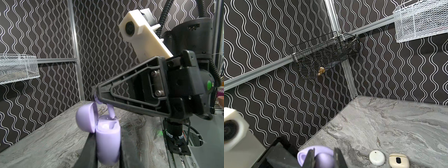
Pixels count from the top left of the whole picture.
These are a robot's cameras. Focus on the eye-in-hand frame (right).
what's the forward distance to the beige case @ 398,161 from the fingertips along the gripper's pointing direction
~0.169 meters
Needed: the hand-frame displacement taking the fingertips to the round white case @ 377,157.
right: 0.181 meters, then down: 0.293 meters, then forward: 0.199 meters
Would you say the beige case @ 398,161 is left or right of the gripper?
right
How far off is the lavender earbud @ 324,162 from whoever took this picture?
~0.078 meters
